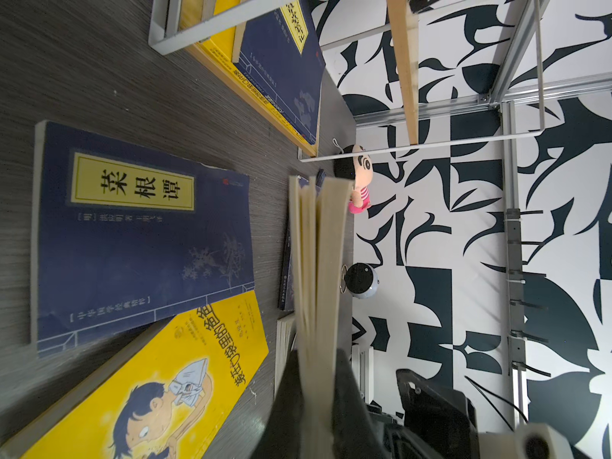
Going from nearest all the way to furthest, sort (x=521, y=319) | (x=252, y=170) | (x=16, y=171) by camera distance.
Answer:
(x=16, y=171) → (x=252, y=170) → (x=521, y=319)

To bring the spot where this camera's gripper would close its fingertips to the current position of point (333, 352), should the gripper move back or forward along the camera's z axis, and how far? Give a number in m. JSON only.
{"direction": "back", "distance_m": 0.019}

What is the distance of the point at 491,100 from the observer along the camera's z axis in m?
0.714

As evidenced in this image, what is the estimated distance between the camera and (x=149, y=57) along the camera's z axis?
22.3cm

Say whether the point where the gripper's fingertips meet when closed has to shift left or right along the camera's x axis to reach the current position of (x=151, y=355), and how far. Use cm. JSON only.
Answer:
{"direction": "left", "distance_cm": 12.6}

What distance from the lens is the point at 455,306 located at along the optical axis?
0.760 m

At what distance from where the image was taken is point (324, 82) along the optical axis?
59.7cm

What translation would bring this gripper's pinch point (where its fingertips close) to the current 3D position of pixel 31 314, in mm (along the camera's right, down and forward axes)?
(-162, -1, 62)

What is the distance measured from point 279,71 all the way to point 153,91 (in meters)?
0.140

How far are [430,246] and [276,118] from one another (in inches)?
26.03

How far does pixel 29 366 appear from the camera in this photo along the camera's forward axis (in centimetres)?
16.6

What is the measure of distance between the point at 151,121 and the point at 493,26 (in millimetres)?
682

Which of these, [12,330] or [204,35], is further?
[204,35]

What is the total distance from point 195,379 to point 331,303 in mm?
238

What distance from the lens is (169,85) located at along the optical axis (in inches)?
9.46

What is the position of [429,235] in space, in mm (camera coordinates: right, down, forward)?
(393, 17, 802)

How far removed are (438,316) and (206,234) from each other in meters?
0.761

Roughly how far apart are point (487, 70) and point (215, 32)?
74.6 cm

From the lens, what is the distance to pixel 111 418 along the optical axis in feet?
0.625

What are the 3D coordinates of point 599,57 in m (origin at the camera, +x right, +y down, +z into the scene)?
(0.697, -0.381, 0.565)

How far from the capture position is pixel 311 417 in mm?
73

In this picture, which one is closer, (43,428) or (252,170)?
(43,428)

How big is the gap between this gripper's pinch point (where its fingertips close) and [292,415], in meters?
0.031

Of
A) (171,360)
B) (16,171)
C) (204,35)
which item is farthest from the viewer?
(171,360)

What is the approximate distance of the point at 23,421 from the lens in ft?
0.540

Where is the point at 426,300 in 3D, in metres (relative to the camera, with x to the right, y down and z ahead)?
(0.376, 0.206, 0.794)
